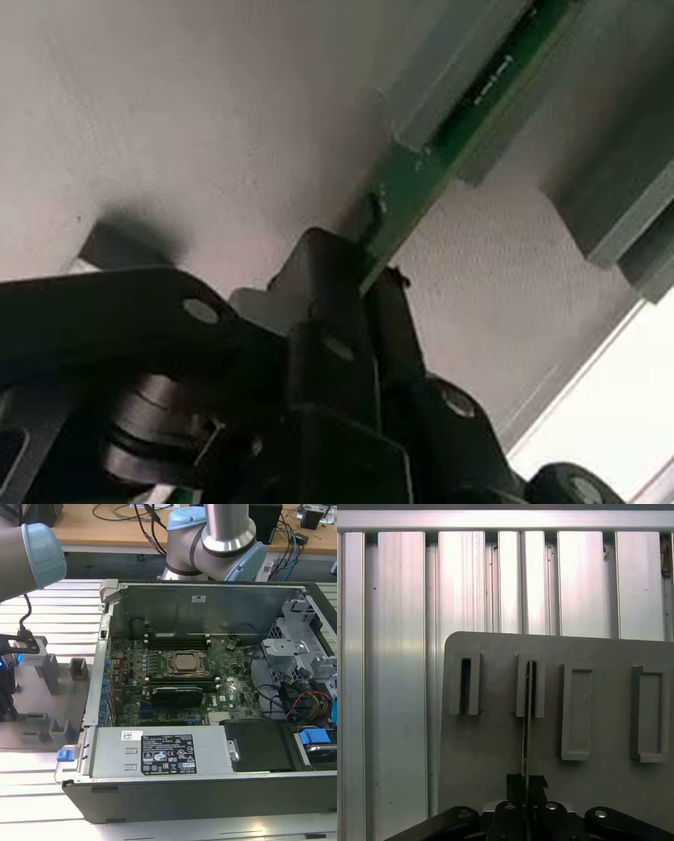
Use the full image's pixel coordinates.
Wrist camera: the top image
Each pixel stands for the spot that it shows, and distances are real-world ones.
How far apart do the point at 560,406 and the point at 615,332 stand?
0.020m

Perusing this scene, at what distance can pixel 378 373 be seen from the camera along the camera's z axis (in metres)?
0.133

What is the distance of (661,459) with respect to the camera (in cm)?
19.9

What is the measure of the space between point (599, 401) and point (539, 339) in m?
0.026

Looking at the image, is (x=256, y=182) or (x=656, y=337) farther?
(x=656, y=337)

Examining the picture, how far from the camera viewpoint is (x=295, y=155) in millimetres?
160

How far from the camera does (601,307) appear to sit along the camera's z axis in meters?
0.175

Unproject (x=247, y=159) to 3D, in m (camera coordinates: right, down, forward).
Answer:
(-0.016, -0.016, 0.160)

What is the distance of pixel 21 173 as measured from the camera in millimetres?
160

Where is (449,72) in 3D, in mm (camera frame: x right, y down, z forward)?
(16, -25, 132)

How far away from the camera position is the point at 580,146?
16.0 centimetres

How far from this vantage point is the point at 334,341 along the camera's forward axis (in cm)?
12.5

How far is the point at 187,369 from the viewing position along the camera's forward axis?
109 millimetres

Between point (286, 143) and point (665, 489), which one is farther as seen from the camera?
point (665, 489)

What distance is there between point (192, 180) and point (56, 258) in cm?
3.1

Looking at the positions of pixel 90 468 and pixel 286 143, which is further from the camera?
pixel 286 143
